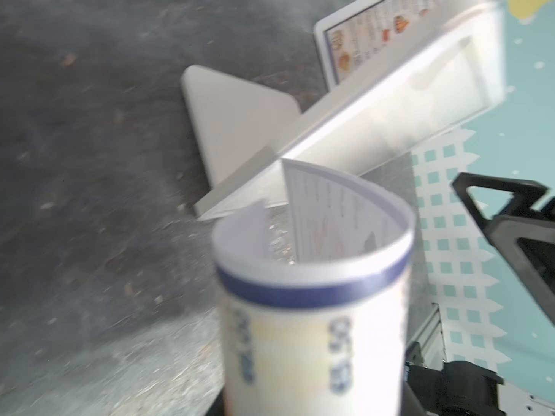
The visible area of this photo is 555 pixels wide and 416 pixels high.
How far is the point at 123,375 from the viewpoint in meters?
0.179

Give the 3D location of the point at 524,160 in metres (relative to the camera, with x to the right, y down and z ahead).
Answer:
(0.593, -0.108, 0.540)

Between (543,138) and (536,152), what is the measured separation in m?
0.031

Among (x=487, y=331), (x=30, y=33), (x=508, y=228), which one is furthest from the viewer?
(x=487, y=331)

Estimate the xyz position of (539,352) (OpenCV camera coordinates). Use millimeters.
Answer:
(612, 318, 518)

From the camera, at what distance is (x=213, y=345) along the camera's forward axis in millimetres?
221

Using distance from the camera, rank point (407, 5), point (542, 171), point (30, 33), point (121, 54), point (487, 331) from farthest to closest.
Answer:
point (487, 331) → point (542, 171) → point (407, 5) → point (121, 54) → point (30, 33)

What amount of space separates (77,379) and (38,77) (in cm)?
16.8

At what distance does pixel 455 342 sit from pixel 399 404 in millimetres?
809

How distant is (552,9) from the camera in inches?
19.73

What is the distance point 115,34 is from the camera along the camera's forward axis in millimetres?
204

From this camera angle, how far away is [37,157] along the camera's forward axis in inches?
6.60

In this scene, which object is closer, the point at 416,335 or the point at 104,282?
the point at 104,282

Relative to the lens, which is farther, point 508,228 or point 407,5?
point 407,5

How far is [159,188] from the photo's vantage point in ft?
0.690

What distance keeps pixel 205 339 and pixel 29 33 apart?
0.724ft

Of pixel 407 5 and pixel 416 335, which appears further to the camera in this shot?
pixel 416 335

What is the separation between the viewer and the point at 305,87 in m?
0.359

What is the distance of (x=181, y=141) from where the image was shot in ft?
0.746

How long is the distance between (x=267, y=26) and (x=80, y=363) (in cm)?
35.2

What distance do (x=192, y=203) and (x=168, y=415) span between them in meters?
0.146

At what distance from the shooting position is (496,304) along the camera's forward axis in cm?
57.8

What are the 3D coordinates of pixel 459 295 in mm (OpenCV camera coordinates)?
(499, 226, 640)
